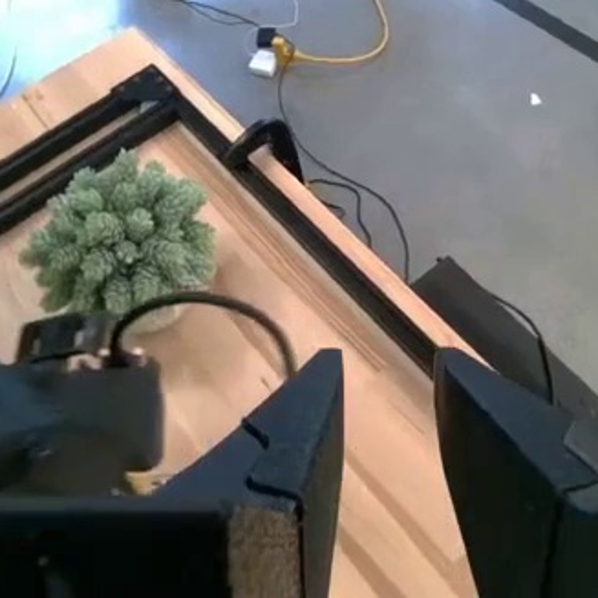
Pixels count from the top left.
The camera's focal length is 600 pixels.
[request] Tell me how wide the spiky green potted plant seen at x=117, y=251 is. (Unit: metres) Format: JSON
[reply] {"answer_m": 0.142}
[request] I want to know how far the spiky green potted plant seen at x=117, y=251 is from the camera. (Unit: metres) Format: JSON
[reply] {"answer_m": 0.448}
